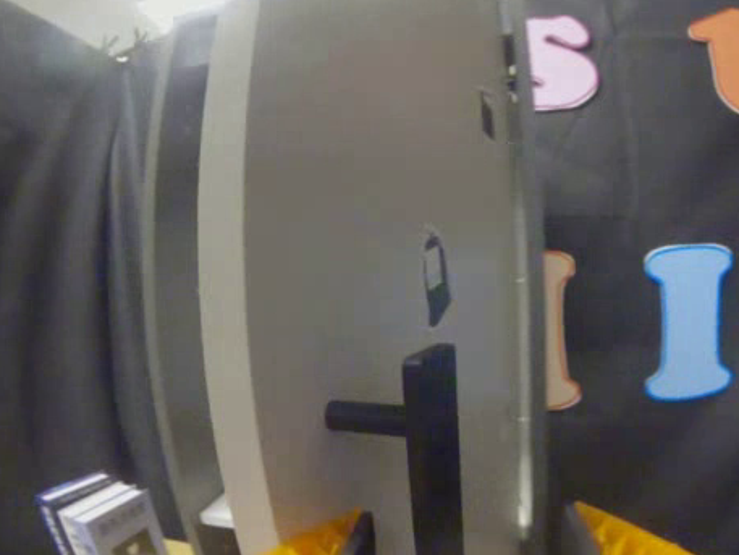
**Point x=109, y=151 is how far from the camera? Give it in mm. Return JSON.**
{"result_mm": 1225}

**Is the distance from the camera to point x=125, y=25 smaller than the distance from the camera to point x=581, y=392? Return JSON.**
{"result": false}

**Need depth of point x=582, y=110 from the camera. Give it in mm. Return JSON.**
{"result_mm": 865}

